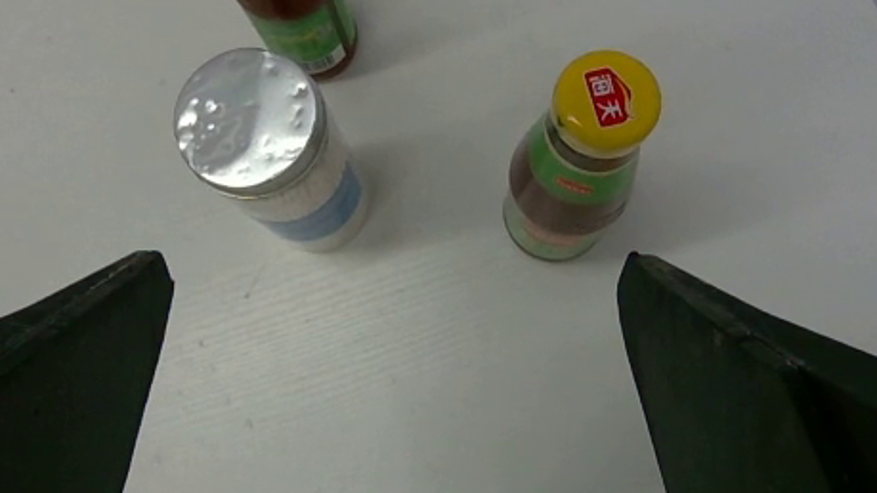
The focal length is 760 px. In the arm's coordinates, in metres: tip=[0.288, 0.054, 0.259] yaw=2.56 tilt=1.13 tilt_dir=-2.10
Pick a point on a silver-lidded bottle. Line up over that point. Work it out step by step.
Silver-lidded bottle: at (256, 136)
Going straight down, the gripper lands at: (446, 334)
Error right in the picture ≈ -0.064 m
Error up in the picture ≈ 0.066 m
Picture right, in the arm's axes = (cos(yaw), sin(yaw)) = (cos(2.56), sin(2.56)) = (-0.836, 0.549)
Picture up, in the arm's axes = (-sin(yaw), cos(yaw)) = (-0.549, -0.836)
Move = error right × picture right + error up × picture up = -0.064 × (-0.836, 0.549) + 0.066 × (-0.549, -0.836) = (0.017, -0.090) m
New position = tip + move = (0.288, 0.054) + (0.017, -0.090) = (0.305, -0.036) m
Length of the move = √(0.017² + (-0.090)²) = 0.092 m
Lined up to begin with (within 0.02 m)? 0.092 ≥ 0.02, so no
